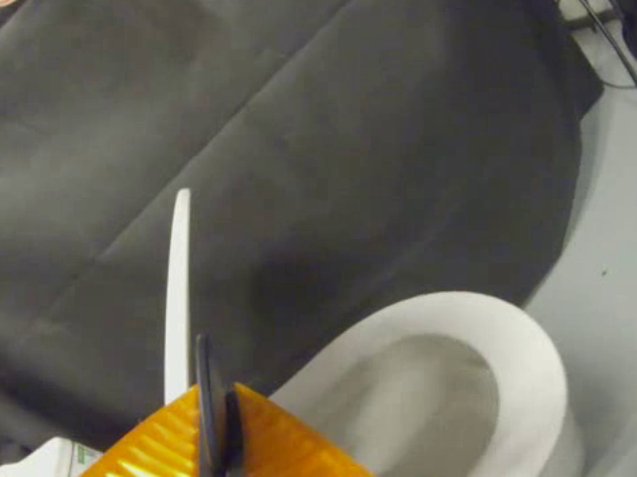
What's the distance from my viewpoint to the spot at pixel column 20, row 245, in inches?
Maybe 17.7 inches.
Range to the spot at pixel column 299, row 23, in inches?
Roughly 17.6 inches.
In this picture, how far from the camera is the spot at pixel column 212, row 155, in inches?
Roughly 18.6 inches.
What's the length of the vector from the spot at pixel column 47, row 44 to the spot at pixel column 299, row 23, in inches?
approx 11.9 inches
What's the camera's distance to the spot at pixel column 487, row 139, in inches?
The camera is 22.4 inches from the spot at pixel column 487, row 139.
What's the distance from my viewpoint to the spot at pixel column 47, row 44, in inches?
14.9 inches from the camera.
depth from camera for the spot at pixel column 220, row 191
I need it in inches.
Depth: 19.2 inches.
